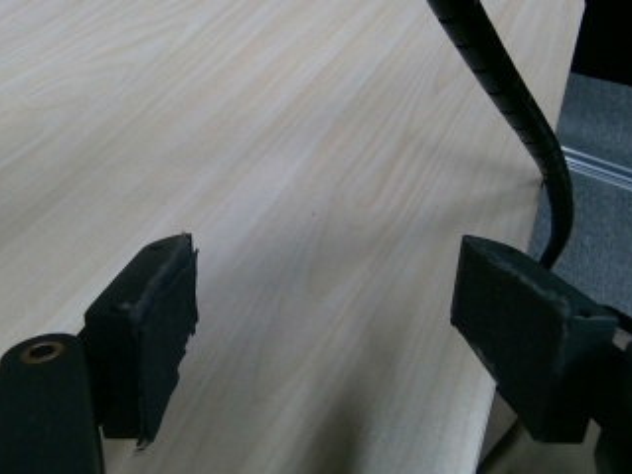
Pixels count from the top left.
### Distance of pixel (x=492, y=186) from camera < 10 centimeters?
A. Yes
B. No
B

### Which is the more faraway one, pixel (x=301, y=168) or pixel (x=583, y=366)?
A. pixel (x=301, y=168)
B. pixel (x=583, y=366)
A

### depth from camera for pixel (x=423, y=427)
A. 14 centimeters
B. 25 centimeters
A

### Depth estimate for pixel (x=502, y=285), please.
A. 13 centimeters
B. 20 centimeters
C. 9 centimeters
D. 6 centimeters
C

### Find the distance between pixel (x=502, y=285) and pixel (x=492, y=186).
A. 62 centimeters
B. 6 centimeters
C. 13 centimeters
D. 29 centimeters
C

